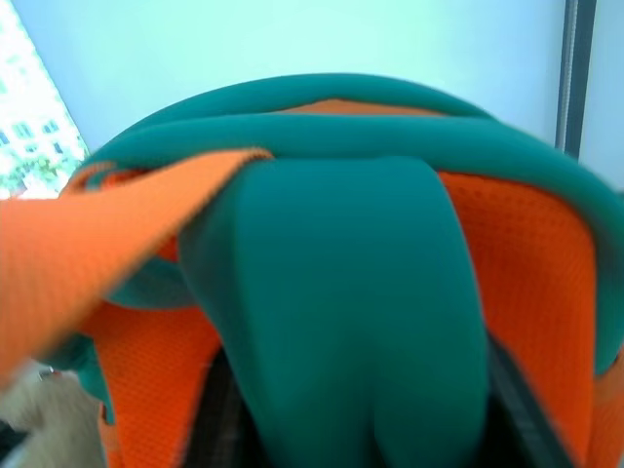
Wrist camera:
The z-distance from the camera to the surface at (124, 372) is 8.7 cm.
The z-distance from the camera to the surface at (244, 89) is 9.4 cm.
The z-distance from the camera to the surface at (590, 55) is 57.3 cm.
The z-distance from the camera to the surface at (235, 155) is 6.5 cm.
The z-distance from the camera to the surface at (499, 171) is 6.9 cm.
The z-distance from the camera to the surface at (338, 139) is 6.7 cm.
